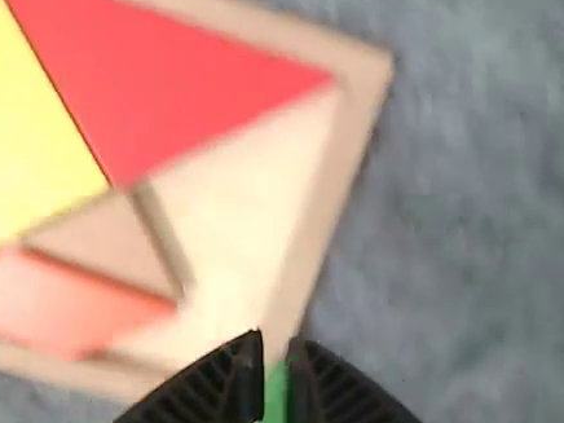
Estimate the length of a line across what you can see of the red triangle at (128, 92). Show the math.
True size ≈ 4.5 cm
Opposite edges: (102, 167), (157, 12)
Size in pixels = √((157 - 102)² + (167 - 12)²) = 164 px
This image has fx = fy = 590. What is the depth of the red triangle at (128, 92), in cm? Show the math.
Depth = focal length × true size / size in pixels = 590 × 4.5 / 164 = 16.2 cm
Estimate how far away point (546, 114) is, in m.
0.177
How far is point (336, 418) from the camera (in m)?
0.103
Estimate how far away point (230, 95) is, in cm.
16.5
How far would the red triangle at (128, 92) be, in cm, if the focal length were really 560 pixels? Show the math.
Depth = focal length × true size / size in pixels = 560 × 4.5 / 164 = 15.4 cm
